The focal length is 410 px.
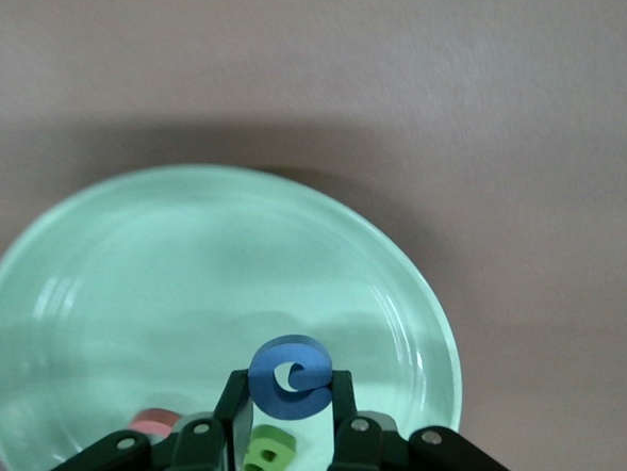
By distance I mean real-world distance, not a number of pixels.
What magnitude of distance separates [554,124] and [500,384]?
11.7 cm

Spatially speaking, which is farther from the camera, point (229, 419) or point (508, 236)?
point (508, 236)

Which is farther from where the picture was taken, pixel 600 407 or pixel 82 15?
pixel 600 407

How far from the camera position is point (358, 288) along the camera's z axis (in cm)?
17.3

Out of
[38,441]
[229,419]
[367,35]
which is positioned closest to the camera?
[229,419]

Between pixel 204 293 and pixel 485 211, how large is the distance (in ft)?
0.404

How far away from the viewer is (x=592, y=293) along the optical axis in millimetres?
176

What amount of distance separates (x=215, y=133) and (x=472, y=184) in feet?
0.344

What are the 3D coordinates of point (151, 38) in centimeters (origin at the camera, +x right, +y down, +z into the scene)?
(-6.1, -7.4, 15.6)

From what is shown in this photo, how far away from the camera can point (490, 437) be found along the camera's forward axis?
19.7 cm

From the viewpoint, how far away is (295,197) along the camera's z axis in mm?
148

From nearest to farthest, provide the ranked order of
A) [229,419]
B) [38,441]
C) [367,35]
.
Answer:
[229,419] < [367,35] < [38,441]

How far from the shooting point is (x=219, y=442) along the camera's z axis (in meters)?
0.110

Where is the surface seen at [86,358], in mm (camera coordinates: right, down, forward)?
(-104, 56, 187)

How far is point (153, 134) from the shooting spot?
0.543 ft

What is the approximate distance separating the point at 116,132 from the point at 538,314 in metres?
0.194

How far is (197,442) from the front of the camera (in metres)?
0.109

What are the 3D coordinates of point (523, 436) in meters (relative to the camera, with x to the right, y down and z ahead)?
(0.102, 0.098, 0.196)

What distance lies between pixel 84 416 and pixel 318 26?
201 mm

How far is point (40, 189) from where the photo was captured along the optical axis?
0.567 feet

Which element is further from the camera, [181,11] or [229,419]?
[181,11]

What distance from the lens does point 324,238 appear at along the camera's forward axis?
0.166 m

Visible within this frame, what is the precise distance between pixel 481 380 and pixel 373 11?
0.539 feet
